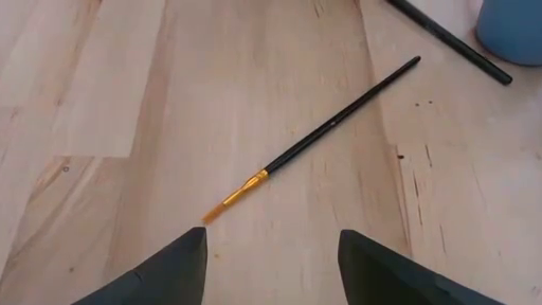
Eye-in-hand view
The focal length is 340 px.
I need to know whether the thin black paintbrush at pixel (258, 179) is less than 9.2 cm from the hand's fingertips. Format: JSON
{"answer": true}

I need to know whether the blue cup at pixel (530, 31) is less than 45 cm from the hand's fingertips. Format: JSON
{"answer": true}

